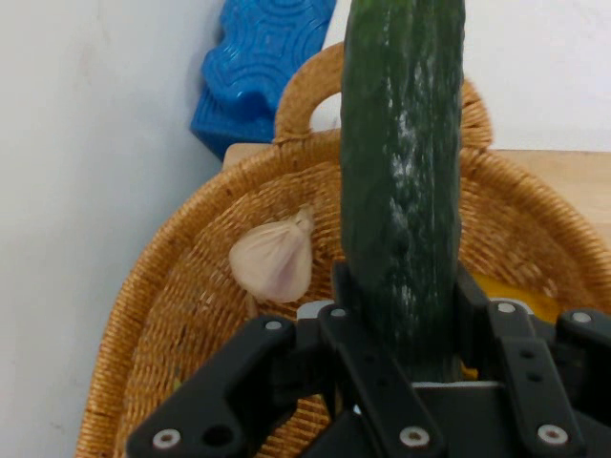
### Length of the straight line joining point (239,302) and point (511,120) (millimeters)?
About 210 mm.

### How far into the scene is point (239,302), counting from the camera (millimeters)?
About 360 mm.

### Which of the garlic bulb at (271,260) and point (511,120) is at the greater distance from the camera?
Point (511,120).

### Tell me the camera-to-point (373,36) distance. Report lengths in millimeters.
About 157 mm.

